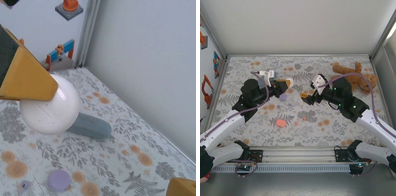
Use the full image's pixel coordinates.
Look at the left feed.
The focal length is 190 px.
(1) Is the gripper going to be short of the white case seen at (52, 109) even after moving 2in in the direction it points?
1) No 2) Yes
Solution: 2
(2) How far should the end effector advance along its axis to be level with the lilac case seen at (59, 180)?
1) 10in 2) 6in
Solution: 1
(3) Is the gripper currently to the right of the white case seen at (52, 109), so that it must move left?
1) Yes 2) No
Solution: 1
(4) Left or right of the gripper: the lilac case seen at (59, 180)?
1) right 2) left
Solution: 2
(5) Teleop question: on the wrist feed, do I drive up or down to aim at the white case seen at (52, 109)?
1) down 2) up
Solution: 2
